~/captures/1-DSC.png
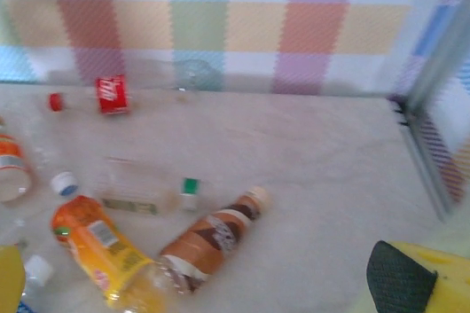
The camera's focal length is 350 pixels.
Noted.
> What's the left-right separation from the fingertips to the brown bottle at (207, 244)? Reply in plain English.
Compared with the fingertips, the brown bottle at (207, 244) sits off to the side by 0.6 inches to the right.
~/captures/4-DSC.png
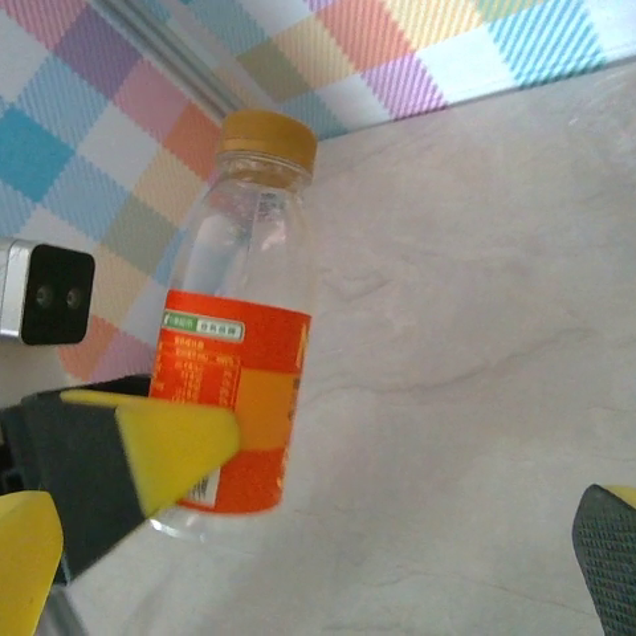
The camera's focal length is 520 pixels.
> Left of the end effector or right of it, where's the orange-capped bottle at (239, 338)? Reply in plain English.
The lateral correction needed for the orange-capped bottle at (239, 338) is to the left.
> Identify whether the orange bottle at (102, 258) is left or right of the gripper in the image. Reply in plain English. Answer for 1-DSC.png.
Measured against the claw, the orange bottle at (102, 258) lies left.
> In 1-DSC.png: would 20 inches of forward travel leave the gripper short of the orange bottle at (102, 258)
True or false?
false
